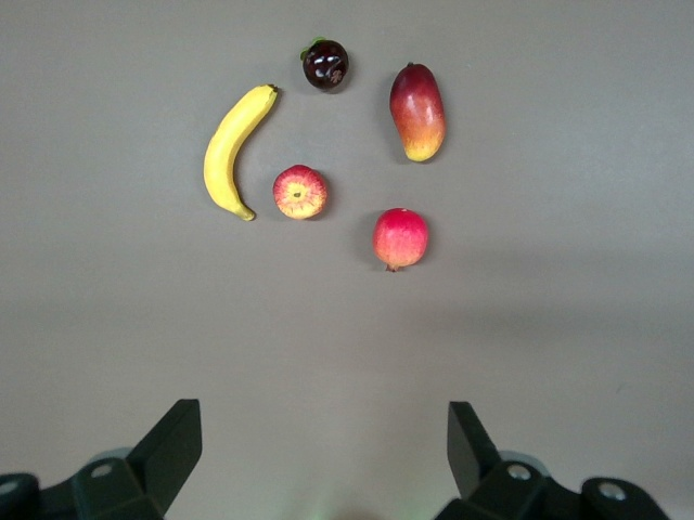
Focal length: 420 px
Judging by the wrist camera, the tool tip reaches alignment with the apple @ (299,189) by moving up.
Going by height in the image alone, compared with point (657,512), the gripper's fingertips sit higher.
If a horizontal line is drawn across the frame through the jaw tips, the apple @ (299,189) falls above it.
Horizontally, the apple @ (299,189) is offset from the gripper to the left.
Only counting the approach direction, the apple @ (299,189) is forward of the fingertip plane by 40.3 cm.
